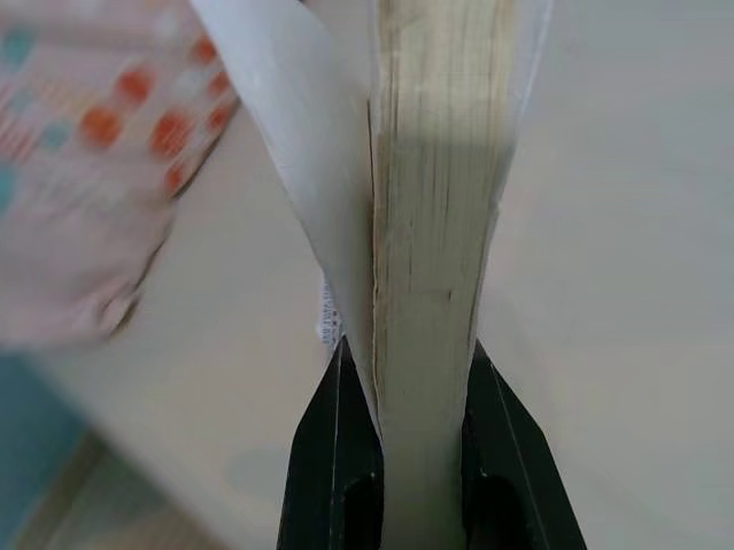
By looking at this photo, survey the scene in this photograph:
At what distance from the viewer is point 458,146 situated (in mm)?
62

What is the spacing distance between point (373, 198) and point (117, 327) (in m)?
0.448

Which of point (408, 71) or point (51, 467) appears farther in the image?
point (51, 467)

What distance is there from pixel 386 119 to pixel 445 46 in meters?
0.012

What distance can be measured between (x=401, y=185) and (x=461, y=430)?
0.037m

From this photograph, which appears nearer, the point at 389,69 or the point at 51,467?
the point at 389,69

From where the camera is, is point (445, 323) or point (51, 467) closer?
point (445, 323)

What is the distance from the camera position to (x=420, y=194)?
6.1cm

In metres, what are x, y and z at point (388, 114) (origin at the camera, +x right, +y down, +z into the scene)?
(0.003, -0.021, 0.060)

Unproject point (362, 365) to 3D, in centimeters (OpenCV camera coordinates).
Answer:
(-0.1, 1.4, 7.0)

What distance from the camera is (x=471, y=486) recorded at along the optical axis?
6.7 cm

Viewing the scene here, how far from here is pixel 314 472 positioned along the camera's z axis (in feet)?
0.206

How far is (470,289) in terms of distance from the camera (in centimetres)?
6.4

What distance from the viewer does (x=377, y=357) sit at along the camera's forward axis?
0.065 meters

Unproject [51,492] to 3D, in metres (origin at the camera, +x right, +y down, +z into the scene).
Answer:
(-0.616, 0.423, 0.912)

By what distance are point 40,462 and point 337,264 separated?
1047 millimetres

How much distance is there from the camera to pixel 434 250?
0.204 feet

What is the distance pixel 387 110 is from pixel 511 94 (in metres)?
0.018

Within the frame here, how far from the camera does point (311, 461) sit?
6.4cm

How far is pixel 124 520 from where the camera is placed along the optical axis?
0.982 metres
